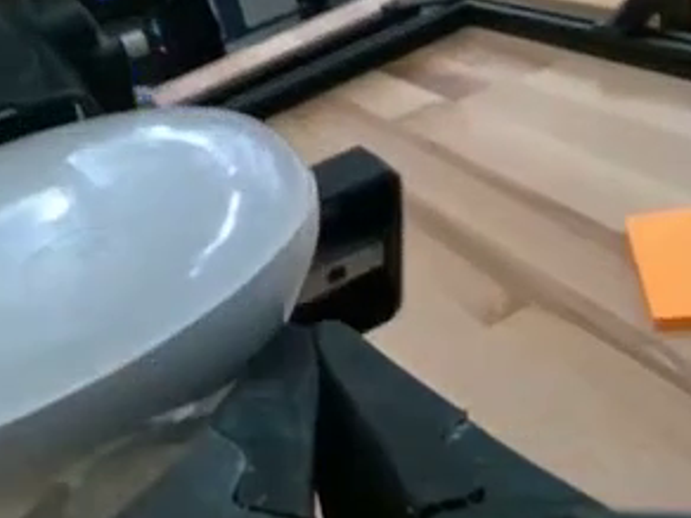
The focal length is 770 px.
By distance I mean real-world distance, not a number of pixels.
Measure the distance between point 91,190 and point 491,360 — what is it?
0.257 meters

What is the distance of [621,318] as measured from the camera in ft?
1.131

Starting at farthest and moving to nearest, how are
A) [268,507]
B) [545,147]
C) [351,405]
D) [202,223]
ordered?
[545,147], [202,223], [351,405], [268,507]

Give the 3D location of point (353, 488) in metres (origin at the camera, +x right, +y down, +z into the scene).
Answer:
(0.001, 0.024, 0.083)

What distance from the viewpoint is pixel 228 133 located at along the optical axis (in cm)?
11.8

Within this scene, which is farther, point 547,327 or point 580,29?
point 580,29

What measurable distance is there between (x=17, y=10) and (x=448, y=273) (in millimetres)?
279

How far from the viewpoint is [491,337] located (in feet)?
1.157

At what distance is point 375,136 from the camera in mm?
544

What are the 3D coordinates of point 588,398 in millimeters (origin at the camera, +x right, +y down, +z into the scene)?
(92, 53, 313)

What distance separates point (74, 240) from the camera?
10.2 cm

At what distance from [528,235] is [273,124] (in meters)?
0.270

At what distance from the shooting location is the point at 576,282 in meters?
0.370

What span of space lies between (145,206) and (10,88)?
2.25 inches

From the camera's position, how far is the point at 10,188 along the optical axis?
0.370 ft

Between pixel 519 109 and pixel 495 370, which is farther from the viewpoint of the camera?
pixel 519 109

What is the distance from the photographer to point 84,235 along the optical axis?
10.2 centimetres

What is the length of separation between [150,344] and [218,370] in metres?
0.011

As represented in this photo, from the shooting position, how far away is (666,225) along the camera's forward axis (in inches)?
14.87

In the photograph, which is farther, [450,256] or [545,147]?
[545,147]

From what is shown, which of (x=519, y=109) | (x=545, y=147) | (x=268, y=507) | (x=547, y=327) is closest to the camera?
(x=268, y=507)

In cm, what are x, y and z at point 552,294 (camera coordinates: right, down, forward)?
(9.2, 1.6, 36.7)

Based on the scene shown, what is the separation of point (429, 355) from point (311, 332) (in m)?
0.255
